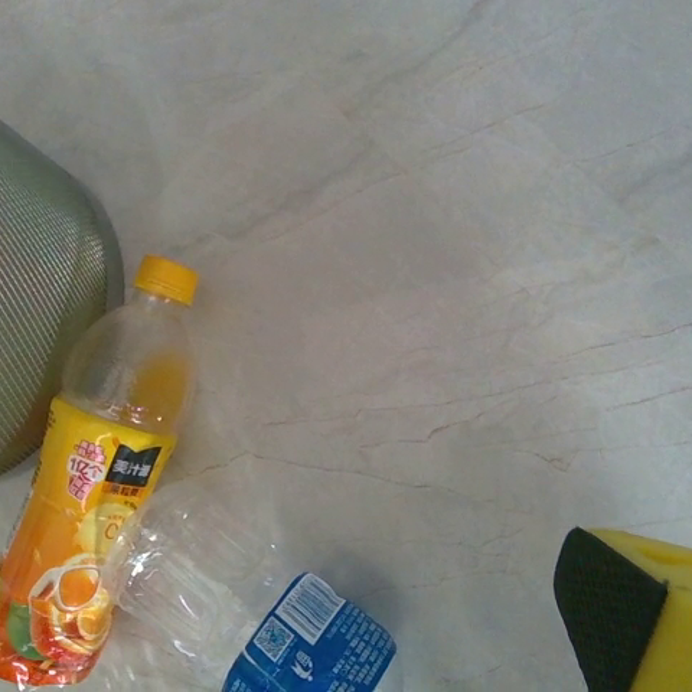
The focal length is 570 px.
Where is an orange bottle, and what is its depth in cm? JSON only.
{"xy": [118, 410], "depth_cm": 25.6}
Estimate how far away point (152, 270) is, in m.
0.273
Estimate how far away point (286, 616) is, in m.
0.217
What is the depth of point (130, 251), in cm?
33.5
